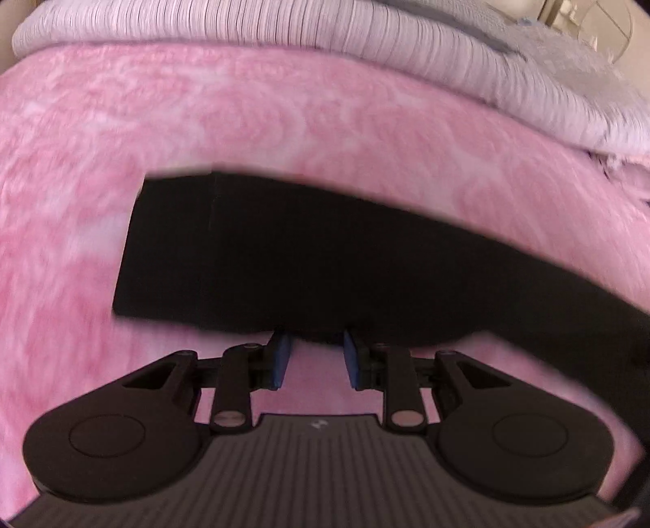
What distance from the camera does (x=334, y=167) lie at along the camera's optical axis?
22.6 centimetres

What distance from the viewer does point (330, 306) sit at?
0.16 metres

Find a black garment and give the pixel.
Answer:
(308,252)

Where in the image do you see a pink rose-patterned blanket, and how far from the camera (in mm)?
[243, 121], 239 mm

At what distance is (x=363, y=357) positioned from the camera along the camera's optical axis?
10.5 cm

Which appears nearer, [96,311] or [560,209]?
[96,311]

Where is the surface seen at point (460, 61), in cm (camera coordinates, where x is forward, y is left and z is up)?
(36.9, -22.7, 32.2)

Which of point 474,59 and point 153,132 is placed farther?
point 474,59

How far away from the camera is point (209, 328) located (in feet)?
0.49

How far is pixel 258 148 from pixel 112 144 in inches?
5.21

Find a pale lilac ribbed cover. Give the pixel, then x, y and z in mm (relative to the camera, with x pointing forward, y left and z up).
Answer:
(325,32), at (342, -8, 330)

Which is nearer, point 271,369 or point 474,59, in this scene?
point 271,369

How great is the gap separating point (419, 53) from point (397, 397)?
0.48m

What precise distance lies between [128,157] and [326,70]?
26.6 cm

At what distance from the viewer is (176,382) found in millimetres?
72

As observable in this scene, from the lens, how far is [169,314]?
0.480 ft

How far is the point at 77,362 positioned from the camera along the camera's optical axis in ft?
0.37

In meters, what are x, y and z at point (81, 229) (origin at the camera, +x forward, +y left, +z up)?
(0.153, 0.157, 0.021)

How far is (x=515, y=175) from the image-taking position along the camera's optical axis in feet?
0.97

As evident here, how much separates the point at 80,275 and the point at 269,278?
0.12 metres
